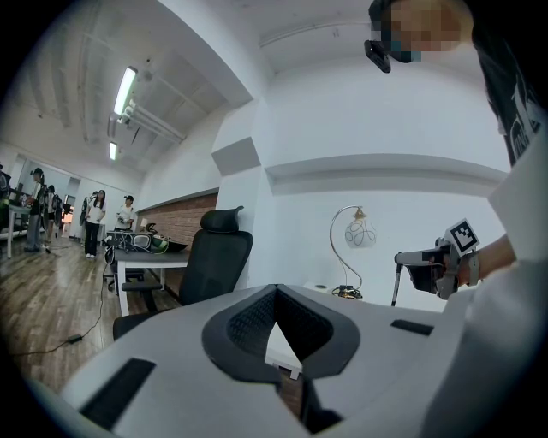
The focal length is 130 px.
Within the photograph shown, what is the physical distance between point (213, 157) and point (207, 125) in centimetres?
143.9

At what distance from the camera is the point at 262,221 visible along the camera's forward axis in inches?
33.70

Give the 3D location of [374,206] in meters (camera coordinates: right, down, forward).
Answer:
(0.601, -0.076, 0.663)

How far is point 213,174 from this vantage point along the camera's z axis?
4.029 ft

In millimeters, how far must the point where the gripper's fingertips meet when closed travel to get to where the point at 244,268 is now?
706

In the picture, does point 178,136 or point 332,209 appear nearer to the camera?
point 332,209

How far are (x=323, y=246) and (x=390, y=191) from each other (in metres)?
0.555

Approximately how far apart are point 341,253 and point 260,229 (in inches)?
20.70

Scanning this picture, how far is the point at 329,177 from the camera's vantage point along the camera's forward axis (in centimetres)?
82.1

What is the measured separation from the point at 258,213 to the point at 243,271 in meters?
0.374

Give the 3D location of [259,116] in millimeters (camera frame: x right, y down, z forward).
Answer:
(-113, -784, 830)

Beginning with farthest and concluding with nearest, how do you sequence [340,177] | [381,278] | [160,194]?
[160,194]
[340,177]
[381,278]

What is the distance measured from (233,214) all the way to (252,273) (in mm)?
376

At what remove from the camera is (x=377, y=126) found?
1.890 feet

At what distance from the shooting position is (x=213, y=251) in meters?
0.697

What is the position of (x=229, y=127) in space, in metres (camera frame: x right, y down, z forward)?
(-0.373, -0.773, 0.913)

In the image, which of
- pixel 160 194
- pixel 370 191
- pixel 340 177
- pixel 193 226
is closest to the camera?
pixel 370 191

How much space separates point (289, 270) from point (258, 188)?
1.929 ft

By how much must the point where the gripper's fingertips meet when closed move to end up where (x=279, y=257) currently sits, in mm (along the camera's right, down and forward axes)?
(26, 212, 770)

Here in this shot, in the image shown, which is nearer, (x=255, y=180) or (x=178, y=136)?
(x=255, y=180)

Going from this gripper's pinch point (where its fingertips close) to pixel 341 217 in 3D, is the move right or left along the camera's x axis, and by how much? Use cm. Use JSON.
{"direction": "right", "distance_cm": 40.4}

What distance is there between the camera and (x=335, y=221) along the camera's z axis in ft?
2.505

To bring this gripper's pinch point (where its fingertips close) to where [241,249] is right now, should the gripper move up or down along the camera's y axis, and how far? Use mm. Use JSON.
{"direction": "down", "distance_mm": 97}

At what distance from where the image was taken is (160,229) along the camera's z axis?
6.474 ft

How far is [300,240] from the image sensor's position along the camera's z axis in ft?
2.750

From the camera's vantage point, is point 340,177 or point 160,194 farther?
point 160,194

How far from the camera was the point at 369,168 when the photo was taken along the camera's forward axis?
2.311ft
